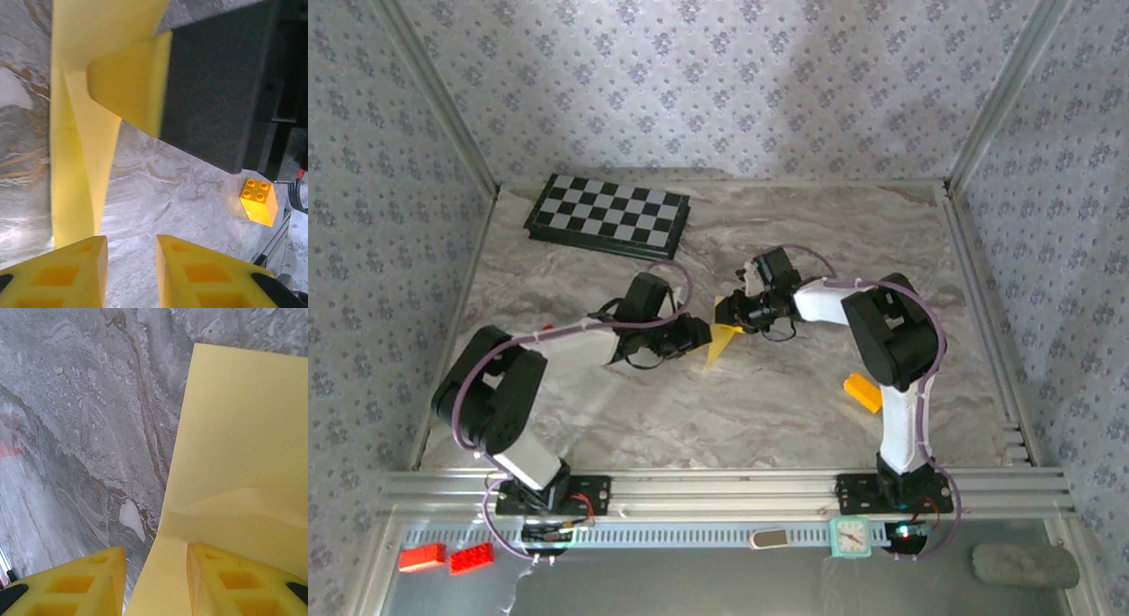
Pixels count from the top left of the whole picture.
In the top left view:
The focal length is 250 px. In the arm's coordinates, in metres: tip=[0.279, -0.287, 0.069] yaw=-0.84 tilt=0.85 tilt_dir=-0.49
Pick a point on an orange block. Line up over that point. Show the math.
Orange block: at (258, 200)
Where the gripper would land: (55, 210)
Error right in the image ≈ 0.272 m
Error up in the image ≈ -0.067 m, after correcting for the viewing angle (in raw pixels, the point is above the landing spot)
Image right, in the arm's axes = (cos(yaw), sin(yaw)) = (cos(-0.84), sin(-0.84)) = (0.667, -0.745)
Image up, in the arm's axes = (-sin(yaw), cos(yaw)) = (0.745, 0.667)
Move = error right × image right + error up × image up = 0.272 × (0.667, -0.745) + (-0.067) × (0.745, 0.667) = (0.132, -0.247) m
New position = tip + move = (0.279, -0.287) + (0.132, -0.247) = (0.411, -0.534) m
Length of the move = √(0.132² + (-0.247)²) = 0.280 m
Lined up before the move (within 0.02 m)? 0.280 ≥ 0.02, so no
